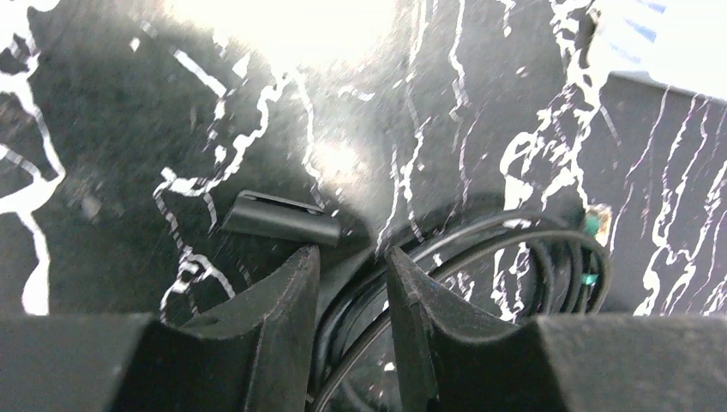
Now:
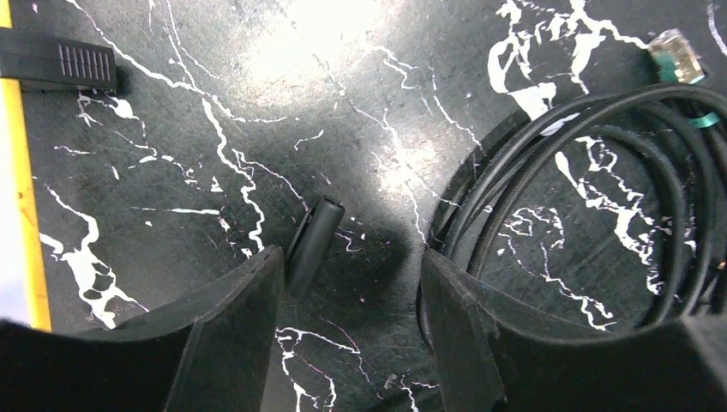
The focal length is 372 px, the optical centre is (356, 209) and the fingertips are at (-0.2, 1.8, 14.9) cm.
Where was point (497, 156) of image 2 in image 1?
[469, 221]
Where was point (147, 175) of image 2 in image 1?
out of view
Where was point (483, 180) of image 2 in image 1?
[448, 233]
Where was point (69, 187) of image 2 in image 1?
out of view
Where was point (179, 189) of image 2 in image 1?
[201, 38]
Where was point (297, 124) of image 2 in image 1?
[358, 72]
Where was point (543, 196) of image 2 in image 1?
[474, 269]
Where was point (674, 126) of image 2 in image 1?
[574, 271]
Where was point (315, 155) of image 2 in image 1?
[350, 112]
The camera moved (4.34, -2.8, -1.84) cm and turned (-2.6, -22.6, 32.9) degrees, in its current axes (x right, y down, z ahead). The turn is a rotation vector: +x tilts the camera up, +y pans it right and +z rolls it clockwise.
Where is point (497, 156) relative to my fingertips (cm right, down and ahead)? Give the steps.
Same point in image 1: (469, 221)
Lens distortion: small
With the camera's turn undone = (469, 221) rotated by (2.6, 22.6, -32.9) degrees = (633, 79)
Parallax in x = 633 − 497 = 136 px
Pixels from centre = 633 − 356 = 277 px
Depth = (focal length × move right − pixels from centre × move ahead) ÷ parallax = (372 × 4.34 − 277 × (-1.84)) ÷ 136 = (1614.48 − (-509.68)) ÷ 136 = 2124.16 ÷ 136 = 15.6 cm
Right of the camera = (x − centre x) × depth ÷ focal length = (497 − 356) × 15.6 ÷ 372 = 5.9 cm
Down from the camera = (y − centre y) × depth ÷ focal length = (156 − 209) × 15.6 ÷ 372 = -2.2 cm
From the fingertips = (right, down, depth) − fingertips = (5.9, -2.2, 15.6) − (-0.2, 1.8, 14.9) = (6.1, -4.0, 0.7) cm
Between the fingers? no
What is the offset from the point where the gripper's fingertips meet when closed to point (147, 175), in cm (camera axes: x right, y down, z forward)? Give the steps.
Same point in image 1: out of view, so can't triangulate
Depth ≈ 13.9 cm
Right of the camera = (x − centre x) × depth ÷ focal length = (147 − 356) × 13.9 ÷ 372 = -7.8 cm
Down from the camera = (y − centre y) × depth ÷ focal length = (175 − 209) × 13.9 ÷ 372 = -1.3 cm
From the fingertips = (right, down, depth) − fingertips = (-7.8, -1.3, 13.9) − (-0.2, 1.8, 14.9) = (-7.6, -3.1, -1.0) cm
Between the fingers? no
